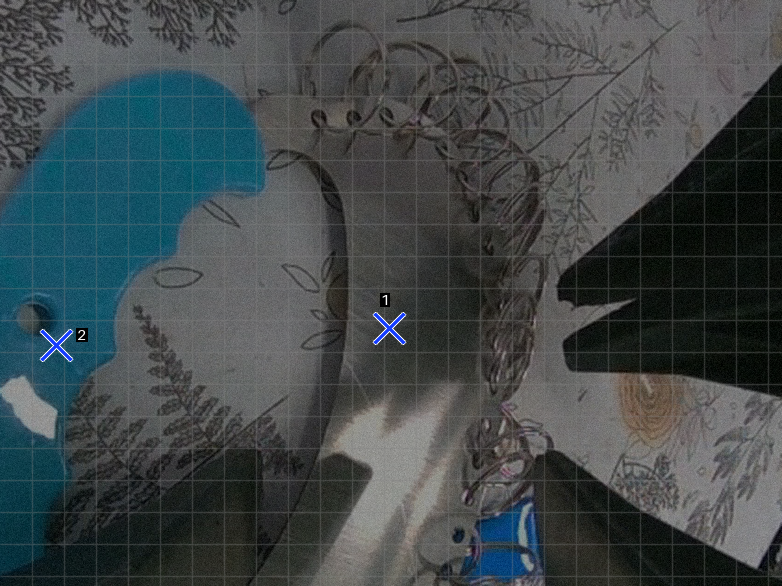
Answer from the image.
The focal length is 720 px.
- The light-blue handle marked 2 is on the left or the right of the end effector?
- left
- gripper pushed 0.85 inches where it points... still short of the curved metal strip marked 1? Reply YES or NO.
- YES
